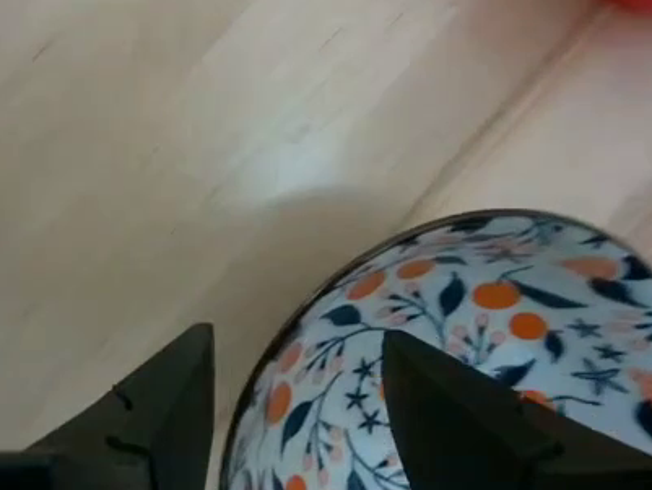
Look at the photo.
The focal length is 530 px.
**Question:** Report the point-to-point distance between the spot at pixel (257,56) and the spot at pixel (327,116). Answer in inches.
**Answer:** 1.0

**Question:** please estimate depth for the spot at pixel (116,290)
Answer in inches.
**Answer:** 5.7

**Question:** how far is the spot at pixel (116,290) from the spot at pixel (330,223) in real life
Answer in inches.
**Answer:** 2.6

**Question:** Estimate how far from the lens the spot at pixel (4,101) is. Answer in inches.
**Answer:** 5.0

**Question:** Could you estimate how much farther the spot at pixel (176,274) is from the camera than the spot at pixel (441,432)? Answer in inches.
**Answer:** 2.6

